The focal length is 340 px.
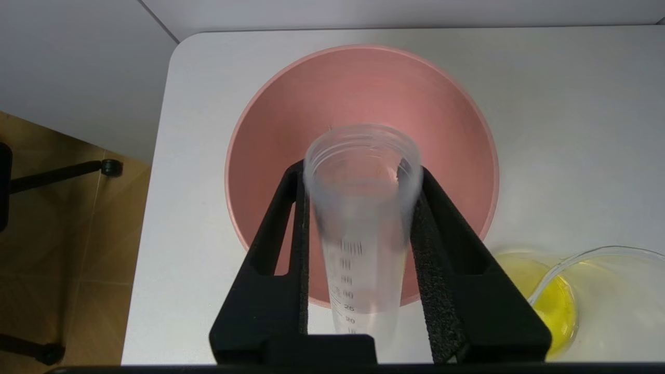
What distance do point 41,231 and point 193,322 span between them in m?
1.194

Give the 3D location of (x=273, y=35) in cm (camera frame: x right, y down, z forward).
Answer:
(-4.9, -12.9, 29.0)

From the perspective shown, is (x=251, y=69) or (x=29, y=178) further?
(x=29, y=178)

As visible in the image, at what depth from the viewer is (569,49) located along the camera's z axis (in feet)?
0.857

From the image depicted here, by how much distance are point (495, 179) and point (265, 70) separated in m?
0.204

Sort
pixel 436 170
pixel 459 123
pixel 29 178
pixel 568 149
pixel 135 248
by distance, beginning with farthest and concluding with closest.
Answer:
pixel 135 248
pixel 29 178
pixel 568 149
pixel 436 170
pixel 459 123

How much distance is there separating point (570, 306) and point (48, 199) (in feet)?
4.666

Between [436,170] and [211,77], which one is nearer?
[436,170]

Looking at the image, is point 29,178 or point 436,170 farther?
point 29,178

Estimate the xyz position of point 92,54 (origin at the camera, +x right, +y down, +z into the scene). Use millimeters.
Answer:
(-248, -136, 348)

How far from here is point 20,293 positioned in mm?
1073

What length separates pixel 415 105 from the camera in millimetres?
219

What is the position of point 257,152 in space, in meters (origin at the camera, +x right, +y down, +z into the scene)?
(-0.045, -0.020, 0.212)

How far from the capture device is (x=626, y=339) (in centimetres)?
22.2

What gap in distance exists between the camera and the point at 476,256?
81 millimetres

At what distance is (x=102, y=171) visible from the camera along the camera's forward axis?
107.1 centimetres

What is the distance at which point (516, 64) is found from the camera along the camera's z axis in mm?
264

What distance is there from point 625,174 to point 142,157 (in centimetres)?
90.5

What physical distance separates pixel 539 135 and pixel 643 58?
100 mm

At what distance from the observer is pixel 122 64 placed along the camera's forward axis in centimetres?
36.5

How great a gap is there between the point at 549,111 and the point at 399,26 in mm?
136

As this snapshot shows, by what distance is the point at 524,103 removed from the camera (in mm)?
258

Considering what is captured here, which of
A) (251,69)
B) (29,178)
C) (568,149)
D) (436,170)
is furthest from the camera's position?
(29,178)
